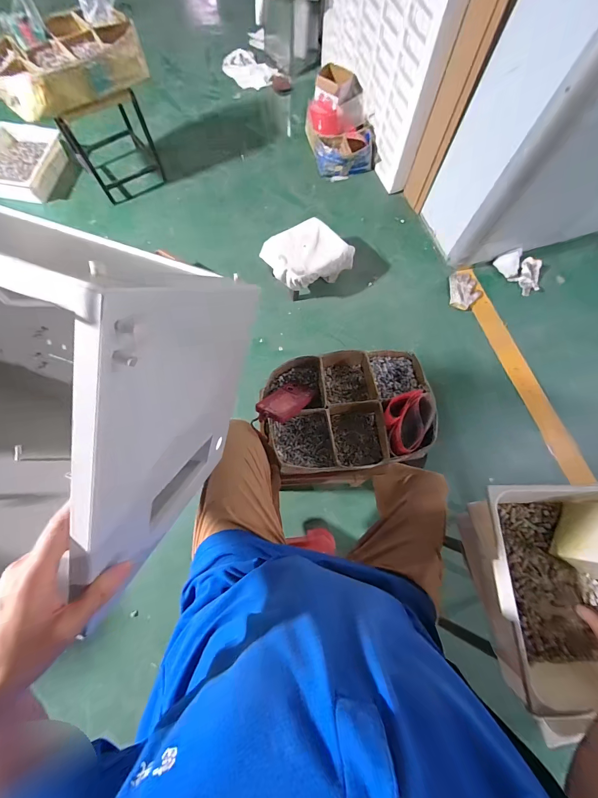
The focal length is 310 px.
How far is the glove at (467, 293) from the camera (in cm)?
140.8
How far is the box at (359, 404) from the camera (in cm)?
74.2
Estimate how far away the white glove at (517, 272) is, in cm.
143.5
